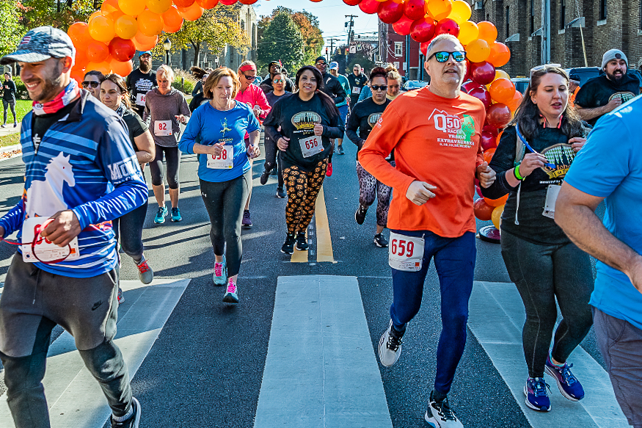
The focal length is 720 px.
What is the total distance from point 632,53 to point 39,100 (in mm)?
31822

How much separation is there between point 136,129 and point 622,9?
30.0 meters

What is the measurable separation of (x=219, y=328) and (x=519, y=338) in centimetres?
231

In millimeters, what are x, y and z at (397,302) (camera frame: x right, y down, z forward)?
(462, 540, 4392)

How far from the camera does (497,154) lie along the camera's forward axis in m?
4.43

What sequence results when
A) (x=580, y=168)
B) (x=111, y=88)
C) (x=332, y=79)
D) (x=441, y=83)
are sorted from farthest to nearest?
(x=332, y=79) > (x=111, y=88) > (x=441, y=83) > (x=580, y=168)

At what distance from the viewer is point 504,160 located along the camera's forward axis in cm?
439

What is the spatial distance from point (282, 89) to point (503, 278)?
6311 millimetres

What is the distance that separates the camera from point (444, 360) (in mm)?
4013

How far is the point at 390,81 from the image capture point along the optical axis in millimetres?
9290

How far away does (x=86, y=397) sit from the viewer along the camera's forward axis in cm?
436

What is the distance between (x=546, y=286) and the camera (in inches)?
170

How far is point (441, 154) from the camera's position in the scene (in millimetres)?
4128

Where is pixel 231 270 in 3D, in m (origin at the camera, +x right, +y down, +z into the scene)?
(-0.80, 0.50, 6.33)

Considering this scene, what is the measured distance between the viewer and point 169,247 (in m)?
8.40

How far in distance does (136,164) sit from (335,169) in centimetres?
1207

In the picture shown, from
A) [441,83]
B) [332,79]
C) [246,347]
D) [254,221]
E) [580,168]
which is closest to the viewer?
[580,168]

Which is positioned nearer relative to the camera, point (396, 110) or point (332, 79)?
point (396, 110)

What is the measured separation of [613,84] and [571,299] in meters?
4.73

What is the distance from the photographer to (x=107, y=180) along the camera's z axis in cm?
335

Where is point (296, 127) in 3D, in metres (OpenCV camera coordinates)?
(-0.27, -0.97, 8.01)

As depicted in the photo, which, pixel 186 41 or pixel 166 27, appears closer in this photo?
pixel 166 27

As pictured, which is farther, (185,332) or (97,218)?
(185,332)
